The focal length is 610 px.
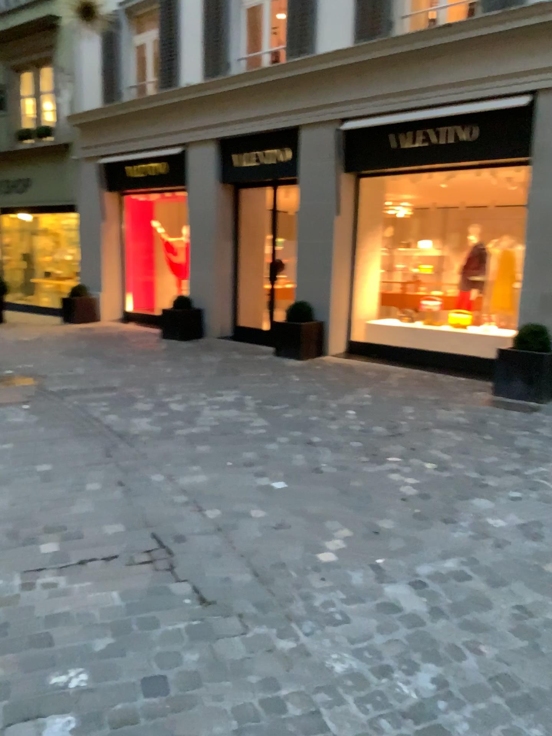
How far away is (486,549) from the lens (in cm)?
290

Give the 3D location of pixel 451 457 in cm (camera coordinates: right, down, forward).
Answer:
(122, 67, 425)

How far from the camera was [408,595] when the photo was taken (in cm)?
248

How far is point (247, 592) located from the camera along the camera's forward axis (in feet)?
8.18

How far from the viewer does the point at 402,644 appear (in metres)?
2.17

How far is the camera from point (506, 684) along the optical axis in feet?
6.50

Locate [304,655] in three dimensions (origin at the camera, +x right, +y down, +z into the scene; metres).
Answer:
(0.10, 1.01, 2.10)

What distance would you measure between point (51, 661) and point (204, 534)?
3.52 ft

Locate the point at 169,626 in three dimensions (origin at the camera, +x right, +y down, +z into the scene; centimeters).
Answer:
(-38, 97, 224)

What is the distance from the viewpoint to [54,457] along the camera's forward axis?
4.06 metres

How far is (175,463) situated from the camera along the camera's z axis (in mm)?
4051

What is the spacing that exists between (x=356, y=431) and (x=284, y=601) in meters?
2.52

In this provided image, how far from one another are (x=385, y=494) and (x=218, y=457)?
3.97ft

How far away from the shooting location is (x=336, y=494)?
140 inches

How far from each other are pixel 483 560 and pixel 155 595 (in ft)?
4.79

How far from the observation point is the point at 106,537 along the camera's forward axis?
2932 millimetres

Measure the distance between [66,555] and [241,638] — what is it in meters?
0.99
